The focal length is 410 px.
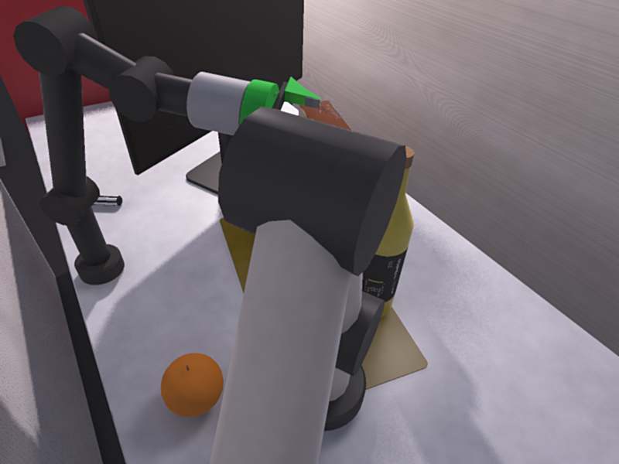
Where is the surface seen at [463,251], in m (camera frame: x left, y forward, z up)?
(-0.308, 0.829, -0.040)

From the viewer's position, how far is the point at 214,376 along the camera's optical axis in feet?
1.795

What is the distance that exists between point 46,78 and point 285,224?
0.413 meters

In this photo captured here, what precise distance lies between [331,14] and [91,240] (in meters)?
0.991

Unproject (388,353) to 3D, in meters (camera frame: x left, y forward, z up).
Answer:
(-0.123, 0.649, -0.191)

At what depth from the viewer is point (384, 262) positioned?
1.987ft

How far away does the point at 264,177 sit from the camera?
0.257 metres

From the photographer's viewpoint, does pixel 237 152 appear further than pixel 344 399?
No

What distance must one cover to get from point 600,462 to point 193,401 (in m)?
0.537

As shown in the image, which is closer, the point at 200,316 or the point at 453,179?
the point at 200,316

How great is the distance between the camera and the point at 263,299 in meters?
0.256

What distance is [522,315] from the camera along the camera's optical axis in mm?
716

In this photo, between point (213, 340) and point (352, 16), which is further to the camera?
point (352, 16)

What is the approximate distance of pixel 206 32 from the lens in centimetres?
75.3

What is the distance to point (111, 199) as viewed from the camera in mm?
879

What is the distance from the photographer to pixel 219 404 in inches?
22.90

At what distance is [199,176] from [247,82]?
519 millimetres
